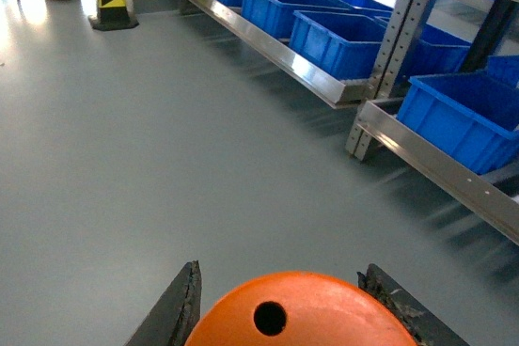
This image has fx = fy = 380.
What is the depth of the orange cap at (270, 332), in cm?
6.9
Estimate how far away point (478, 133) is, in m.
1.123
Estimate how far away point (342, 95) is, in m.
1.537
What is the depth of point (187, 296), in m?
0.080
